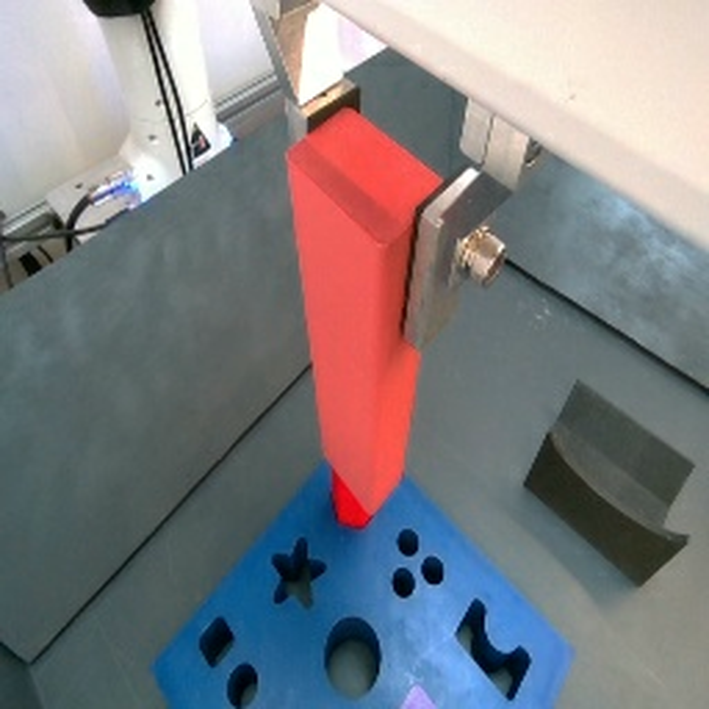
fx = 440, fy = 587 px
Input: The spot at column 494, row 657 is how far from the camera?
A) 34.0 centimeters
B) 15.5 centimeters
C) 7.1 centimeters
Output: A)
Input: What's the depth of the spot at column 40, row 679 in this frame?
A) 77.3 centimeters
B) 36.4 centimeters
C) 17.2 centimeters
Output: B)
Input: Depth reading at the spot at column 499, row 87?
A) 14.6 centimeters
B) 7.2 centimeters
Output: B)
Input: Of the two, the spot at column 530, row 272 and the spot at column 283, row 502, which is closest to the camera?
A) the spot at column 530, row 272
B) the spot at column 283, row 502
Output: B)
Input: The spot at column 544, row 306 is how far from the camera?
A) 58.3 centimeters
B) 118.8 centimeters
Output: A)
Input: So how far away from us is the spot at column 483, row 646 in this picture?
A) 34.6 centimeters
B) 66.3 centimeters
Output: A)
